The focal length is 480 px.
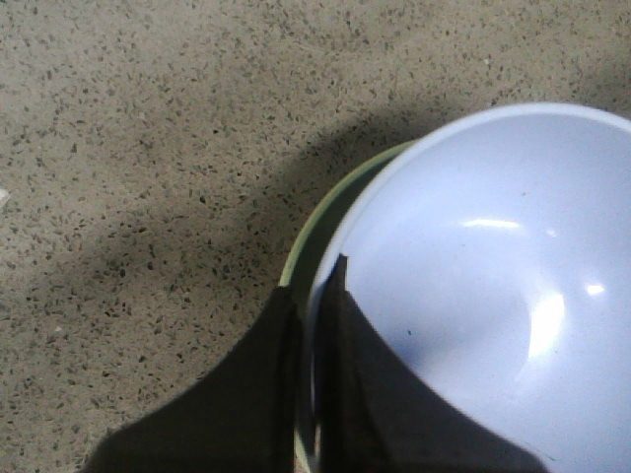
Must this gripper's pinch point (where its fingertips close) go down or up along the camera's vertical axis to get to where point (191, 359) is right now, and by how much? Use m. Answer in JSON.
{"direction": "down", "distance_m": 0.022}

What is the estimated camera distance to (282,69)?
211 millimetres

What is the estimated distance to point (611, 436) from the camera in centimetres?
15.8

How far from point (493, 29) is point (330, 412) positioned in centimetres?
20.8

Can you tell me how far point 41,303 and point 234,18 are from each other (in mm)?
137

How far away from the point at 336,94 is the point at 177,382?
0.14 metres

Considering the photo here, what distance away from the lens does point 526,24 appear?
0.780 ft

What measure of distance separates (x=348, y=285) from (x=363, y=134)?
85 millimetres

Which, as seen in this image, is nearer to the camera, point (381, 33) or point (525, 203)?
point (525, 203)

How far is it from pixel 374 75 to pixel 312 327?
0.14m

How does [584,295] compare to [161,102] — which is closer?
[584,295]

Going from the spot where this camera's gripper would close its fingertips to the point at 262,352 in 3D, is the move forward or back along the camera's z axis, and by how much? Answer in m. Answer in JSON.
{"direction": "back", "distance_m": 0.035}

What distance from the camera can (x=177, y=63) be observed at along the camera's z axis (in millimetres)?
202

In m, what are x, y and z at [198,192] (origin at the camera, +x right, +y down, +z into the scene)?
(-0.047, -0.010, 0.197)

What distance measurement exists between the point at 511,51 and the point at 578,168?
0.349 ft

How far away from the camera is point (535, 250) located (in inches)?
6.66

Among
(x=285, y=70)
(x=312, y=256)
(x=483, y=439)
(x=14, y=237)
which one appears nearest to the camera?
(x=483, y=439)

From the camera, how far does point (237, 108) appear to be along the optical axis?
0.20 metres

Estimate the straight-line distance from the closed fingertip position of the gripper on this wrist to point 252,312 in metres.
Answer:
0.08

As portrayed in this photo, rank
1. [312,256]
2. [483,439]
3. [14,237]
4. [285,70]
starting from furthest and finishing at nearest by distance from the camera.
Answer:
1. [285,70]
2. [14,237]
3. [312,256]
4. [483,439]

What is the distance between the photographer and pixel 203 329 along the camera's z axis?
7.49 inches

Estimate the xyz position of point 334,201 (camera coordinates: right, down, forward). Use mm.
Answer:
(6, -5, 152)

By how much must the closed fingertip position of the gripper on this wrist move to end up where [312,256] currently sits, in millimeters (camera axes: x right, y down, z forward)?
(-1, -21, 34)

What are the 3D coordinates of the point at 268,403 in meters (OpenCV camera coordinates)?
(-0.006, 0.025, 0.066)

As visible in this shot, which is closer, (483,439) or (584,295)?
(483,439)

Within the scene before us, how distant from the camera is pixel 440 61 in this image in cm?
22.6

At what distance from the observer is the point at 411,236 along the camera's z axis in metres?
0.16
